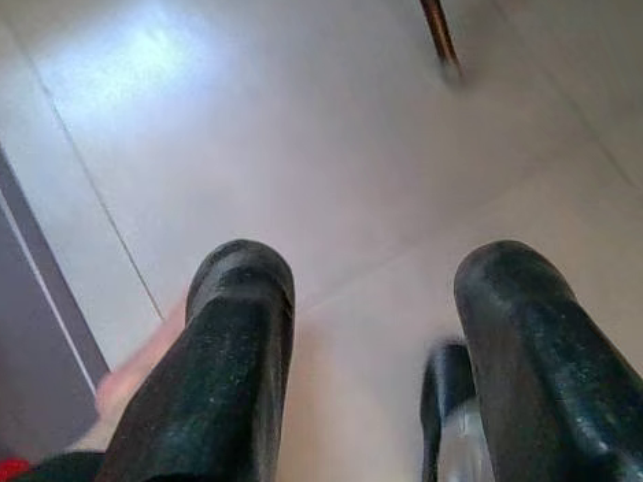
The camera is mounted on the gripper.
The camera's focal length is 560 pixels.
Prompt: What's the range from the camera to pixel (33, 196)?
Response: Approximately 0.724 m.

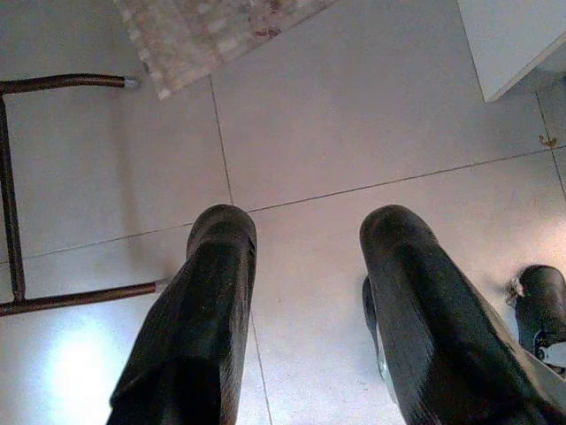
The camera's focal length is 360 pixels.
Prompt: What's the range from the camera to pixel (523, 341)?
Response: Approximately 0.572 m.

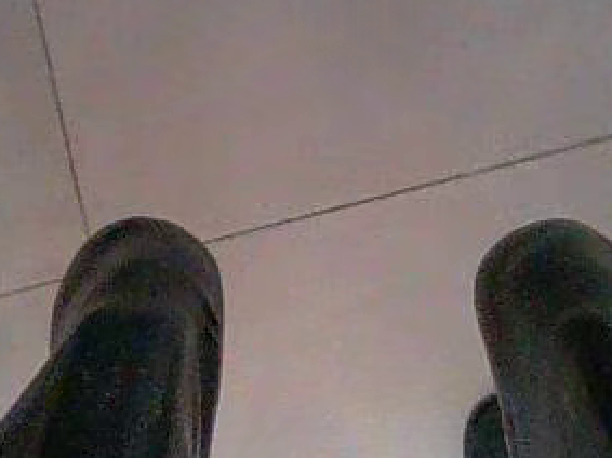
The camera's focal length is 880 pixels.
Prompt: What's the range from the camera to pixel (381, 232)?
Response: Approximately 0.638 m.

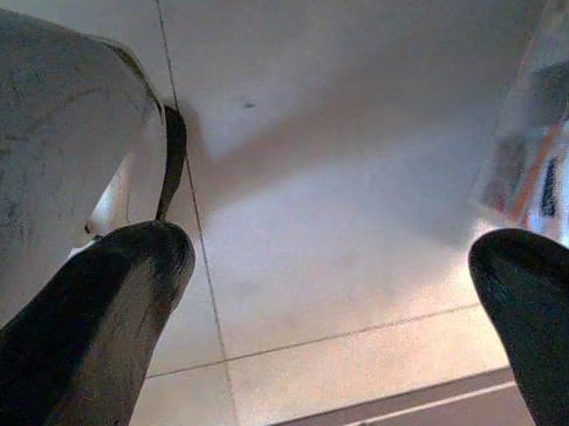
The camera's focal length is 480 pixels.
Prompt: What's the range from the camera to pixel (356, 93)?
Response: Approximately 0.569 m.

